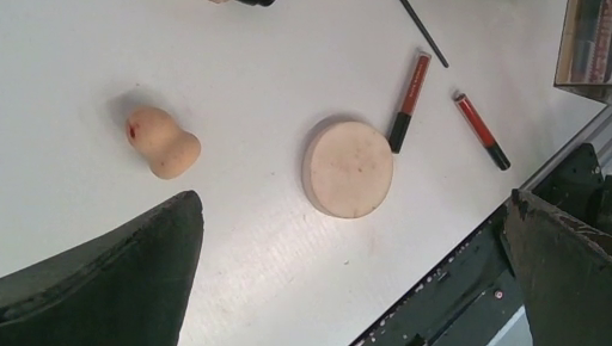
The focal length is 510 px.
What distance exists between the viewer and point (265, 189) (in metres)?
0.432

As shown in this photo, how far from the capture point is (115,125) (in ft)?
1.231

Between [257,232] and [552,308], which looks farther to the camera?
[257,232]

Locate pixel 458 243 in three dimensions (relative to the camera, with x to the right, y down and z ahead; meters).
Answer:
(0.163, 0.076, 0.540)

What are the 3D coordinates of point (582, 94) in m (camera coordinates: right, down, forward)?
(0.223, -0.063, 0.389)

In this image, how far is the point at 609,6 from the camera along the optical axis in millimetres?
368

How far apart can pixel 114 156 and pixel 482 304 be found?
1.331 ft

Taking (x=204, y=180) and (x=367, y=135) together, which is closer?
(x=204, y=180)

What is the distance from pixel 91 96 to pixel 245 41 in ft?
0.397

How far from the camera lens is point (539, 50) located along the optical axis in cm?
57.4

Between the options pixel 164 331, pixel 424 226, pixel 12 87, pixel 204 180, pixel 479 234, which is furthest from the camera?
pixel 479 234

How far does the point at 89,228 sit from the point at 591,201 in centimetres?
47.9

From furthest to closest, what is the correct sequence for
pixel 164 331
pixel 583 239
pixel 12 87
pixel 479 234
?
pixel 479 234 → pixel 12 87 → pixel 164 331 → pixel 583 239

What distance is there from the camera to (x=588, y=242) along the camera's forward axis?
0.314 feet

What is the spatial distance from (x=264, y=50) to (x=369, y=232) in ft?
0.634

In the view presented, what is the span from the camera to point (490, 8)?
0.533 metres

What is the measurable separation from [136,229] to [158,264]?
1.1cm

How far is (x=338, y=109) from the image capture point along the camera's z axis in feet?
1.500

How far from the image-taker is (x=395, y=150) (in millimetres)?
477

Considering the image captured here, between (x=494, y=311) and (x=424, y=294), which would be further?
(x=494, y=311)

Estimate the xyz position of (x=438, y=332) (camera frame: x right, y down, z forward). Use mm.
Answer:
(138, 165, 532)

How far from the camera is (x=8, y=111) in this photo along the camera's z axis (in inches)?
13.62

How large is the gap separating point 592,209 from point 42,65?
0.513m
